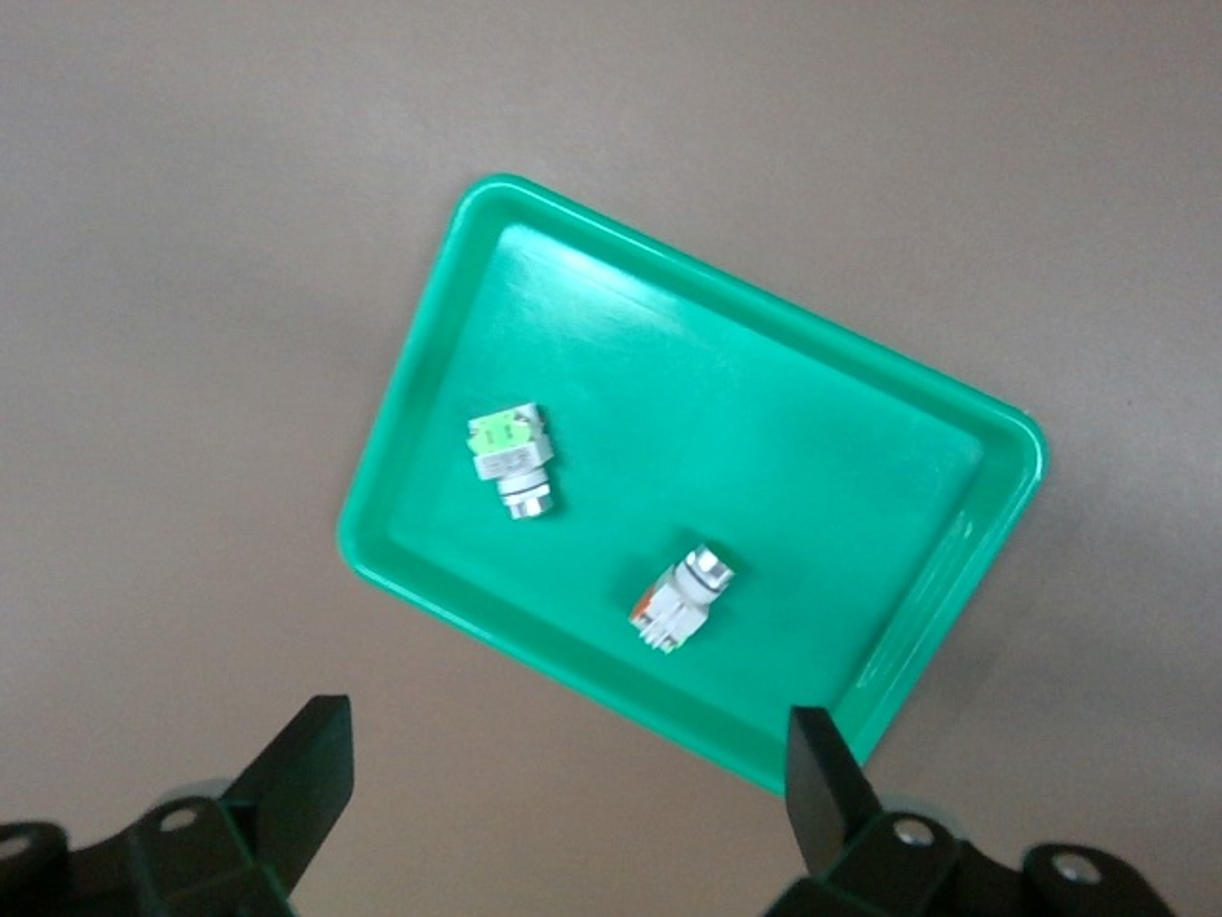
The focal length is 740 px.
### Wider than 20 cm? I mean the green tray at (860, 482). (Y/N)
Y.

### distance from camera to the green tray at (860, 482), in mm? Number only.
412

